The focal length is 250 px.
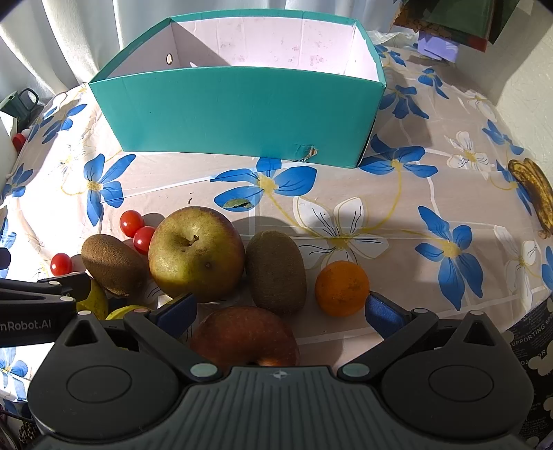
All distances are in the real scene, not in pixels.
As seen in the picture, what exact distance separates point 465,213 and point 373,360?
0.277m

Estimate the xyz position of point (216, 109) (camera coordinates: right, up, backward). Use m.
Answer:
(-0.058, 0.112, -0.212)

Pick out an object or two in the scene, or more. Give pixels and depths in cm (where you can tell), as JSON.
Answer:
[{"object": "browned banana", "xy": [534, 194]}, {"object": "dark red apple", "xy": [245, 338], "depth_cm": 14.1}, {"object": "box", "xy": [242, 111], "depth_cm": 21.1}, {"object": "kiwi", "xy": [277, 272], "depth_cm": 18.1}]

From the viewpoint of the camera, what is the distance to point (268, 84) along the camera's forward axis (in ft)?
0.598

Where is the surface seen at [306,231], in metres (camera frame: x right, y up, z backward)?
(0.024, 0.002, -0.232)

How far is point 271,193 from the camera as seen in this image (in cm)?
24.9

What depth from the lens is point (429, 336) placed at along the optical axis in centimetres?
7.2

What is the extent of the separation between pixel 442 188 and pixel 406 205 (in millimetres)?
67

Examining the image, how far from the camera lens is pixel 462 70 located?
0.415m

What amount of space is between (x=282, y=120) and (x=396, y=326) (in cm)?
19.1

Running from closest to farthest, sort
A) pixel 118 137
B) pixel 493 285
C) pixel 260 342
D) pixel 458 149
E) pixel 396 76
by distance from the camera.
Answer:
pixel 260 342, pixel 493 285, pixel 118 137, pixel 458 149, pixel 396 76

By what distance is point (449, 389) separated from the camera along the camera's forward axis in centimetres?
4.2

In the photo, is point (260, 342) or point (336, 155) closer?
point (260, 342)

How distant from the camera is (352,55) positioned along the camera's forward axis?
30.5cm

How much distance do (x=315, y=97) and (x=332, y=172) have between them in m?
0.092

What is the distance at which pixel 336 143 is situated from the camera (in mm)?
233

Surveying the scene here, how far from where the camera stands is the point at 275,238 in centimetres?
19.4

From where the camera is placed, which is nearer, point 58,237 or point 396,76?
point 58,237
